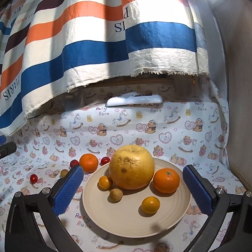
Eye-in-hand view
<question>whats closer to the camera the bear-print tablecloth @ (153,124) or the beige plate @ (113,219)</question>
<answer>beige plate</answer>
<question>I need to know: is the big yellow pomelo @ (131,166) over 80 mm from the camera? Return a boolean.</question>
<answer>true</answer>
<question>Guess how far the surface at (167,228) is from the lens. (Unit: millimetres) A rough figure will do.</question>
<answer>100</answer>
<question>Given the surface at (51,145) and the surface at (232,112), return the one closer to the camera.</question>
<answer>surface at (232,112)</answer>
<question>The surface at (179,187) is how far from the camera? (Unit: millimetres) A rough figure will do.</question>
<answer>183</answer>
